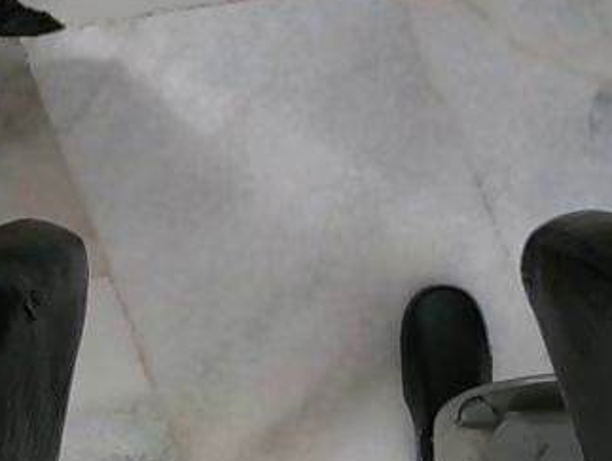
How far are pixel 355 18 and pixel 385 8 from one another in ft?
0.09

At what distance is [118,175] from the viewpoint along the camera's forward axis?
2.166 feet

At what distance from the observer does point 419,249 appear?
2.102 ft

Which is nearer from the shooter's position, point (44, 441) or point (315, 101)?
point (44, 441)

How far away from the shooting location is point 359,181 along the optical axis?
0.65 meters

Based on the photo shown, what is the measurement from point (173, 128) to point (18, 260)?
23.28 inches

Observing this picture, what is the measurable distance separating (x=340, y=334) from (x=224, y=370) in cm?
10.2

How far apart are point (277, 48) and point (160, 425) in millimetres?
334

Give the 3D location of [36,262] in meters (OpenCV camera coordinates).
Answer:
(-0.028, 0.003, 0.080)

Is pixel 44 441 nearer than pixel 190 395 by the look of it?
Yes

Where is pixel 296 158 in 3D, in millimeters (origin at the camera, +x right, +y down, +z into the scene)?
(-7, -60, 648)

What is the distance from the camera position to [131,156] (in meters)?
0.66

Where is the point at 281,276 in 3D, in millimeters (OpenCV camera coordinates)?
(-20, 38, 650)

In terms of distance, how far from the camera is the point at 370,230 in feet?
2.11

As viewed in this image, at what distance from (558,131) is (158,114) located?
0.33 m

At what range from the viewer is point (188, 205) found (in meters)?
0.66

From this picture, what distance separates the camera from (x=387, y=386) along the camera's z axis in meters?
0.64

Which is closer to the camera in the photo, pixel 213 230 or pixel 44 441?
pixel 44 441

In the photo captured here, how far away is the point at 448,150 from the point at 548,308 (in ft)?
1.80

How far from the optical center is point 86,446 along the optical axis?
0.66 m

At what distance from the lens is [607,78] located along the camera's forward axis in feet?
2.07
